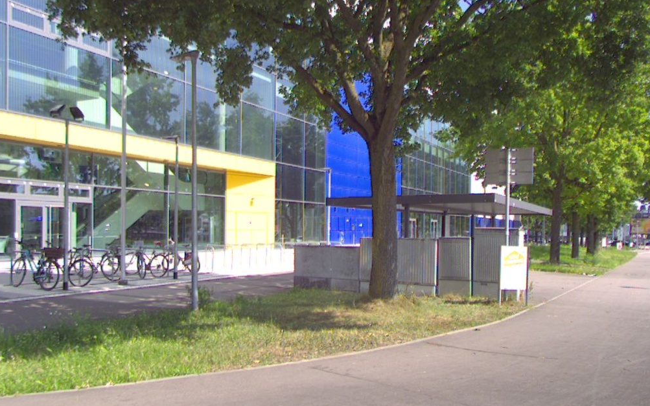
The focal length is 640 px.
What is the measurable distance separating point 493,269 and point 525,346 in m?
7.09

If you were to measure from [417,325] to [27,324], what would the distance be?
607cm

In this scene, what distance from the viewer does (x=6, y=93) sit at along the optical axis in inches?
853

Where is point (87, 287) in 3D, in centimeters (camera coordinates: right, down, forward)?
(-590, 200, 1542)

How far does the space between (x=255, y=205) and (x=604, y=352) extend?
30718 mm

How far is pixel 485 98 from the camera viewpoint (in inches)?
481

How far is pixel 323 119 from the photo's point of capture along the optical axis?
17161 millimetres

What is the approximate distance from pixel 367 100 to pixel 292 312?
374cm

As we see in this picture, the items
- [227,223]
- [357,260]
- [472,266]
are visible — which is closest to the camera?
[472,266]

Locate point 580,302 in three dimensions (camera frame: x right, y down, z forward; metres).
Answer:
(5.62, 2.13, 14.74)

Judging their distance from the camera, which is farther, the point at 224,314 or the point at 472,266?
the point at 472,266

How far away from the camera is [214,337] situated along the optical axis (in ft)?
26.0

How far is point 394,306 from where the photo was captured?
11299mm

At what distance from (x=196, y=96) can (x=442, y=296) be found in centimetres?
739

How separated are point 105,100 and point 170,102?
459 cm

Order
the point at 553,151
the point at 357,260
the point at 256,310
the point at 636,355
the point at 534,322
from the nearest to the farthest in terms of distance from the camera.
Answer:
the point at 636,355
the point at 534,322
the point at 256,310
the point at 357,260
the point at 553,151

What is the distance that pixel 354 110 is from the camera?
1171cm

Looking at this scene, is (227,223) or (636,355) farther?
(227,223)

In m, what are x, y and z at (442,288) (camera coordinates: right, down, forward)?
(2.76, 1.97, 15.58)

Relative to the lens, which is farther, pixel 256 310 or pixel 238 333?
pixel 256 310

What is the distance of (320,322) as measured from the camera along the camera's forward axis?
999 centimetres

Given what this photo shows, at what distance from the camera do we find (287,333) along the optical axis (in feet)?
28.3

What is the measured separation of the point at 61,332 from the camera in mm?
8396
